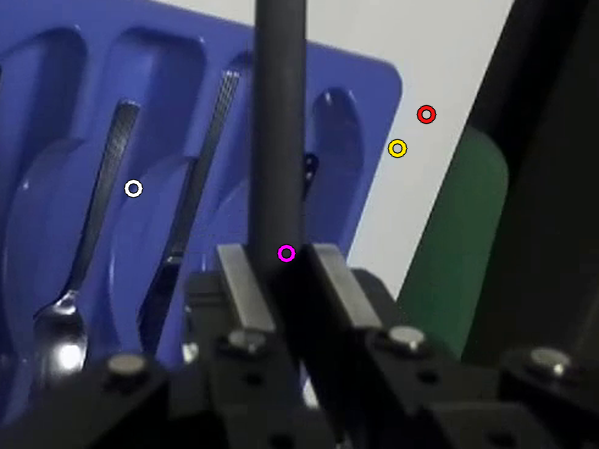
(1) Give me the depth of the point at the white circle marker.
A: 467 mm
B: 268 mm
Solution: A
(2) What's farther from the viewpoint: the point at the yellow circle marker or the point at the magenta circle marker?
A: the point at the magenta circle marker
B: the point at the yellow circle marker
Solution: B
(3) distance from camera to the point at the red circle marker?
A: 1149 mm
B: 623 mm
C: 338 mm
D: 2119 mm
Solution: B
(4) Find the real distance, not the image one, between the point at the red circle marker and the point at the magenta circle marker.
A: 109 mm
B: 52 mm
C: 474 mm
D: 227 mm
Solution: C
